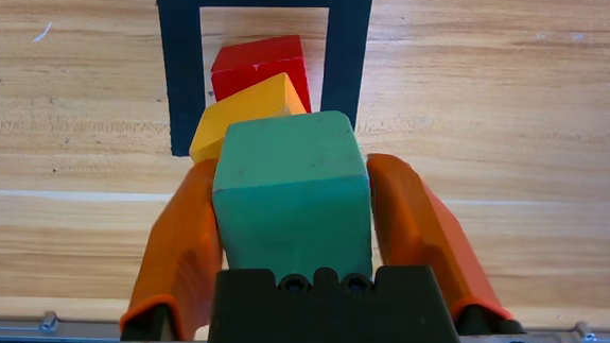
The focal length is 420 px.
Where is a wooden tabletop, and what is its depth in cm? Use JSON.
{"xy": [485, 38], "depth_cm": 20.6}
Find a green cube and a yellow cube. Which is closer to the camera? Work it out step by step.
Green cube: at (294, 193), depth ≈ 11.0 cm
Yellow cube: at (246, 113), depth ≈ 14.2 cm
Depths: 11.0 < 14.2
Closer: green cube
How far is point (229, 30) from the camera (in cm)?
20.5
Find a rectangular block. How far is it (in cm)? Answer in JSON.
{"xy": [262, 64], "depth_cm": 17.2}
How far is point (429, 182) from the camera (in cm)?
24.6
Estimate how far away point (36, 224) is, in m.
0.264
